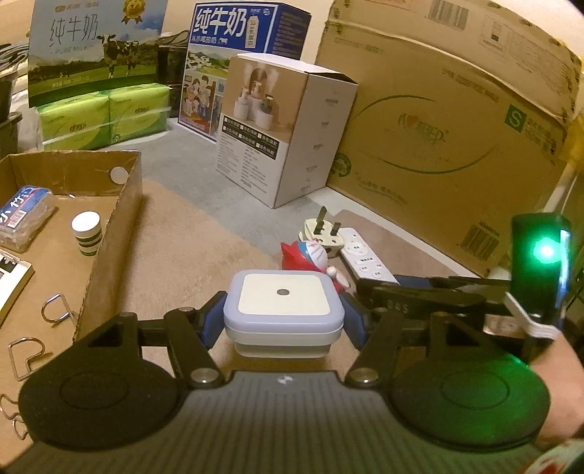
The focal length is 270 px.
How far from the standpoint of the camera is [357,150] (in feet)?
1.30

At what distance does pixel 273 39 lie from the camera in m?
0.34

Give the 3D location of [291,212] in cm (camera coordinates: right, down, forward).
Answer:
(0.8, -2.4, 36.3)

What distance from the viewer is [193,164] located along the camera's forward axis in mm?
405

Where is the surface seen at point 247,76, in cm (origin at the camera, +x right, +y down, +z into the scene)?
(-4.8, -19.5, 30.2)

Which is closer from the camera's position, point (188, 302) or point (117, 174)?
point (188, 302)

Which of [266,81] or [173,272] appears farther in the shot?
[266,81]

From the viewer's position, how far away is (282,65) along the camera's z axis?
0.27 m

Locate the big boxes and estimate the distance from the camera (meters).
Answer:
(438, 138), 0.315 meters

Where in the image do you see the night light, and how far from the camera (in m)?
(284, 310), 0.118 m

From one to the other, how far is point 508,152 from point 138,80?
638 millimetres

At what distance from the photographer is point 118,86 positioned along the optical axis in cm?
39.3

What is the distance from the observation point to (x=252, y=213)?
34.0cm

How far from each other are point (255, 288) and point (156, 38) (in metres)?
0.54

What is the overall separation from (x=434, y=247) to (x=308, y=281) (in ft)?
1.07

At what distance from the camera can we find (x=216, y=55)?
1.331 feet

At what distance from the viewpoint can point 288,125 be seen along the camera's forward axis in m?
0.29

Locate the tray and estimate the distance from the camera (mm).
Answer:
(109, 233), 180 mm

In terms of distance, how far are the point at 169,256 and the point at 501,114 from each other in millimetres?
433

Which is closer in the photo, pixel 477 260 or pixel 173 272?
pixel 173 272
